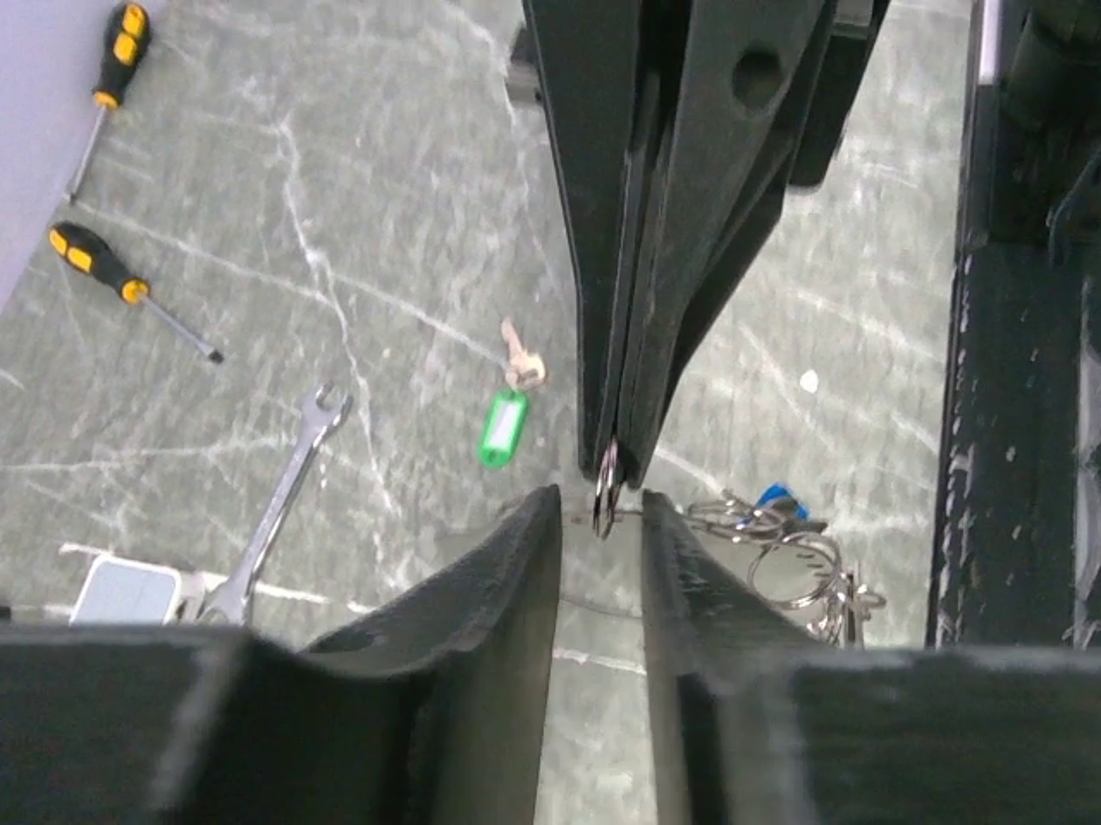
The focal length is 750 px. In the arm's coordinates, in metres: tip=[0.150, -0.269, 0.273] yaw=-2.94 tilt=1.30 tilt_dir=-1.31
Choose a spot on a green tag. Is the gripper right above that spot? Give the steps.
Green tag: at (501, 427)
Going straight down, the gripper lands at: (727, 645)
Error right in the picture ≈ -0.131 m
Error up in the picture ≈ 0.128 m
Picture right, in the arm's axes = (cos(yaw), sin(yaw)) = (cos(-2.94), sin(-2.94)) = (-0.980, -0.200)
Picture up, in the arm's axes = (-sin(yaw), cos(yaw)) = (0.200, -0.980)
Move = error right × picture right + error up × picture up = -0.131 × (-0.980, -0.200) + 0.128 × (0.200, -0.980) = (0.154, -0.099) m
Goal = tip + move = (0.150, -0.269) + (0.154, -0.099) = (0.304, -0.368) m
Distance to move = √(0.154² + (-0.099)²) = 0.183 m
Lined up (within 0.02 m)? 0.183 ≥ 0.02, so no
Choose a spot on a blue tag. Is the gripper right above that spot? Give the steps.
Blue tag: at (780, 501)
Going straight down, the gripper lands at: (727, 645)
Error right in the picture ≈ 0.032 m
Error up in the picture ≈ 0.075 m
Picture right, in the arm's axes = (cos(yaw), sin(yaw)) = (cos(-2.94), sin(-2.94)) = (-0.980, -0.200)
Picture up, in the arm's axes = (-sin(yaw), cos(yaw)) = (0.200, -0.980)
Move = error right × picture right + error up × picture up = 0.032 × (-0.980, -0.200) + 0.075 × (0.200, -0.980) = (-0.016, -0.080) m
Goal = tip + move = (0.150, -0.269) + (-0.016, -0.080) = (0.134, -0.349) m
Distance to move = √((-0.016)² + (-0.080)²) = 0.082 m
Lined up (within 0.02 m)? 0.082 ≥ 0.02, so no
